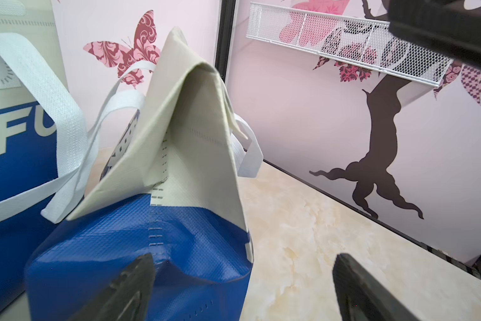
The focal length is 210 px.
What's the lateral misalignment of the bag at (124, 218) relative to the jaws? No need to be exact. left: 6 cm
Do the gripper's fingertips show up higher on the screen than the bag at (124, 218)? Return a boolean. false
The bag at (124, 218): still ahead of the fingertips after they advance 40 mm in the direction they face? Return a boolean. false
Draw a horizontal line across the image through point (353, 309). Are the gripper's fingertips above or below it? above
